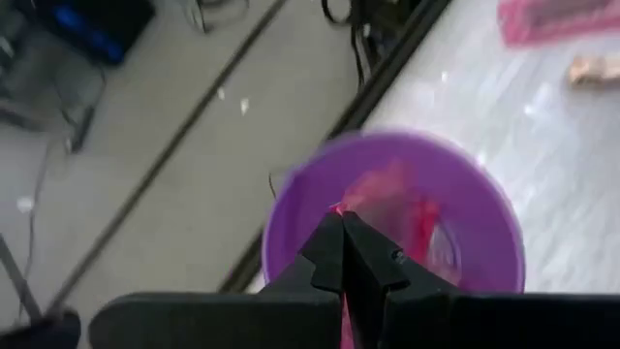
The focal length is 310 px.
What's the straight distance from the spot at (105, 177) over to the spot at (50, 47) (centimetres)? Tell me briefly. Somewhere around 120 centimeters.
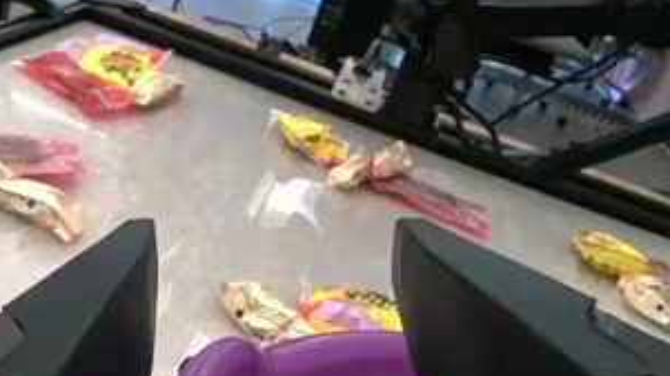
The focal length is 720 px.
What's the straight distance from the spot at (544, 5) over to the spot at (475, 223) (centimetres)? Tell me briefly. Somewhere around 20 centimeters.
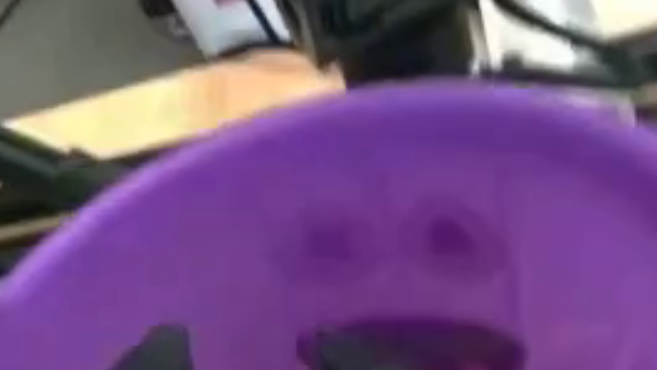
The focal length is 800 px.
What's the straight distance from the spot at (396, 75) over to the spot at (401, 339) (centimetres)? Tell me briefly. Somewhere around 14 centimeters.
